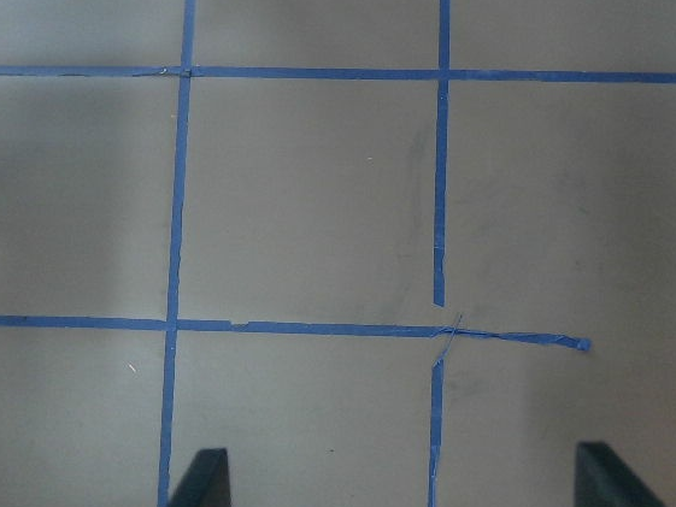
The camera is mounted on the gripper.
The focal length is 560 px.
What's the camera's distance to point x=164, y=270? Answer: 20.6 in
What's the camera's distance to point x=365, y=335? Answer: 20.0 in
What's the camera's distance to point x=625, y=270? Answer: 19.6 in
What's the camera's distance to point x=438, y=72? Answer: 20.4 in
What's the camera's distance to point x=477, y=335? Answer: 19.8 in
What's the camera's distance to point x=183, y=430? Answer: 20.2 in
